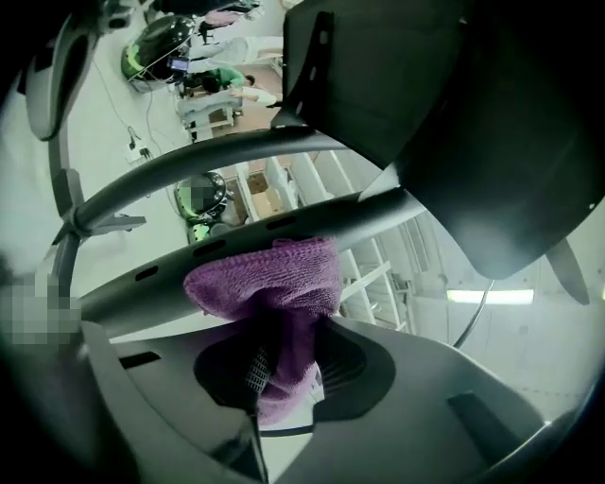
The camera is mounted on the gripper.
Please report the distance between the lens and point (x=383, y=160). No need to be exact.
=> 6 inches.
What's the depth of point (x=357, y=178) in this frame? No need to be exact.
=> 109 inches.
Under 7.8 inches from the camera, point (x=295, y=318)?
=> Yep.
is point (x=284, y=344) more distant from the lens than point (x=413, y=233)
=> Nope.
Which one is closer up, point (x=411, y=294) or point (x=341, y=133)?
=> Point (x=341, y=133).
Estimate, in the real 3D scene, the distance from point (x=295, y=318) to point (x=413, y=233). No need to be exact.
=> 105 inches.
